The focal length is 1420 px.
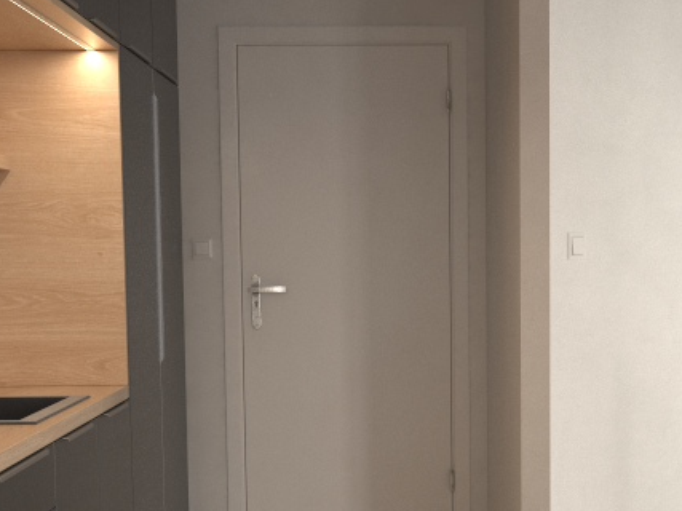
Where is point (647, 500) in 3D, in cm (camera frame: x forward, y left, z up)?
(438, -97, -77)

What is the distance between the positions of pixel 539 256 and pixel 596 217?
25cm

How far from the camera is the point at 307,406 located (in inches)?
223

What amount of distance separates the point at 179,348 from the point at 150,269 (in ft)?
2.25

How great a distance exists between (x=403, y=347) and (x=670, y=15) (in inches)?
71.7

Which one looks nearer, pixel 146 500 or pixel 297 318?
pixel 146 500

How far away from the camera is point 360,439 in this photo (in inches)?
223

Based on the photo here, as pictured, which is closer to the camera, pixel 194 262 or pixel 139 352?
pixel 139 352

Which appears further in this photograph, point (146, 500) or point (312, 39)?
point (312, 39)

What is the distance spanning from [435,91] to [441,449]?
1.42m

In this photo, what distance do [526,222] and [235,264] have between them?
1.83 metres

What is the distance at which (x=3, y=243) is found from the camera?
14.6ft

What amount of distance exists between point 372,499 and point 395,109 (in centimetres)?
156

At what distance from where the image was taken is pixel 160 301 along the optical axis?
16.6 feet

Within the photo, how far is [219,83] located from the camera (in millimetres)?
5657

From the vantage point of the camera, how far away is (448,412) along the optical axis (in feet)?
18.5

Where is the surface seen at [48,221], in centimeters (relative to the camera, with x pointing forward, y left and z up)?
(446, 89, 10)

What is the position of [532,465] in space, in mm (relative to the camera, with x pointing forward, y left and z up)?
(4088, -560, -614)

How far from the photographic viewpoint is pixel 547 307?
404 cm

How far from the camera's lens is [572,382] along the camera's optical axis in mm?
4112

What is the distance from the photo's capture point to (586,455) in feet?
13.6
